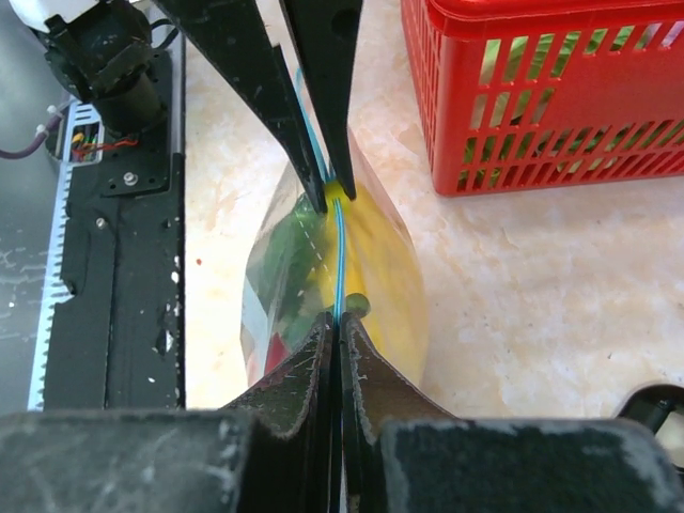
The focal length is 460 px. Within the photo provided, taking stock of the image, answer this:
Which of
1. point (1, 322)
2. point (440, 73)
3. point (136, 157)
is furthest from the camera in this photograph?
point (136, 157)

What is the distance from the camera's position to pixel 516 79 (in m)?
0.29

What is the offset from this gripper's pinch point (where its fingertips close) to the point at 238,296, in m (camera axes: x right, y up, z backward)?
(-0.093, -0.015, -0.278)

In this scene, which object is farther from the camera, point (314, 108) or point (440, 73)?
point (440, 73)

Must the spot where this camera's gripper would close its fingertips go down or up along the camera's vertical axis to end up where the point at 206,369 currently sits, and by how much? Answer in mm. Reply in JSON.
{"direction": "down", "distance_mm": 76}

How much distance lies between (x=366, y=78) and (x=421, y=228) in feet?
0.66

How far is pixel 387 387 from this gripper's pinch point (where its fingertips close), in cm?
6.1

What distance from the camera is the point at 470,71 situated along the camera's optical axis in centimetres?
27.3

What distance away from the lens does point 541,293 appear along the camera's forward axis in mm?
410

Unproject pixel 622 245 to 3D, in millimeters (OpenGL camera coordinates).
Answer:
(262, 10, -424)

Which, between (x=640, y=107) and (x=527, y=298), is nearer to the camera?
(x=640, y=107)

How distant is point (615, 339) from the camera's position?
1.275 ft

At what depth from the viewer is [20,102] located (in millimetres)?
544

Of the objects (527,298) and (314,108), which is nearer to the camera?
(314,108)

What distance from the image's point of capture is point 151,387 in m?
0.40

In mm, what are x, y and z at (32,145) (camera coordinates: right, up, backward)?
(-333, 119, -500)

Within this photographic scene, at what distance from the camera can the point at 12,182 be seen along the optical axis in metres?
0.49

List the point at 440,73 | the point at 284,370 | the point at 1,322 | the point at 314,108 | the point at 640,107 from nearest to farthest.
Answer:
1. the point at 284,370
2. the point at 314,108
3. the point at 440,73
4. the point at 640,107
5. the point at 1,322

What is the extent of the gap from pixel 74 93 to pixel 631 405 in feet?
1.80

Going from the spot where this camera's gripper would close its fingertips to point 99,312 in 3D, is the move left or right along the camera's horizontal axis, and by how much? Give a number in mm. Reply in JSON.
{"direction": "left", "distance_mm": 218}

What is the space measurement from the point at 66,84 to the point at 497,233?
0.42m

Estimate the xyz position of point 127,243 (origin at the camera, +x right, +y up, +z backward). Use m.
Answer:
(-0.209, 0.013, -0.454)

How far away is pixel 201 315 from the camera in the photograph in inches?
16.60

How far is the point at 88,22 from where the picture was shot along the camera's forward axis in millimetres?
379

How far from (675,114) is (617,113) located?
49 millimetres

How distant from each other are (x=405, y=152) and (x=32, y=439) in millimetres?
475

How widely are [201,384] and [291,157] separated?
298 millimetres
